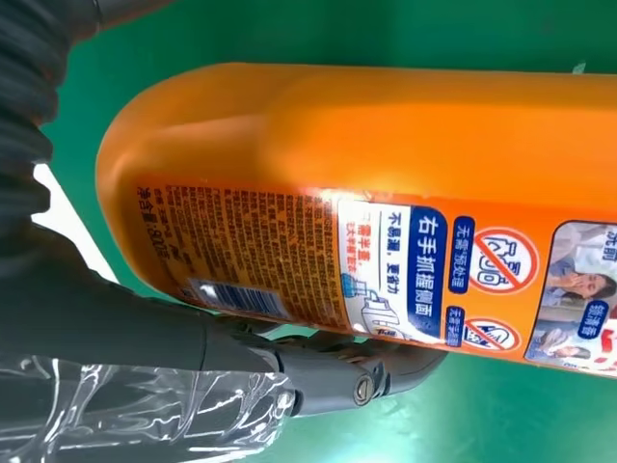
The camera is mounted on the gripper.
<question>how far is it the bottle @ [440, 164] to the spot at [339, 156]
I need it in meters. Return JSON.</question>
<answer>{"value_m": 0.023}</answer>
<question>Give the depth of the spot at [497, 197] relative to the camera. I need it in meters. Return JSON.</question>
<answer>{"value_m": 0.084}</answer>
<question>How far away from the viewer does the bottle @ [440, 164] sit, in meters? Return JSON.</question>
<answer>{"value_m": 0.089}</answer>
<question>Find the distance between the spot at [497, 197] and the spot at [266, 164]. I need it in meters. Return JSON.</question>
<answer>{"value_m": 0.054}</answer>
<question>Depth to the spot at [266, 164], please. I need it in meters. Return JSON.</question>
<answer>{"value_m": 0.102}</answer>
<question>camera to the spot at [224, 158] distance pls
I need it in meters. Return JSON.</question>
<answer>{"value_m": 0.106}</answer>
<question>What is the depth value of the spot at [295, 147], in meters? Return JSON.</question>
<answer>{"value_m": 0.100}</answer>
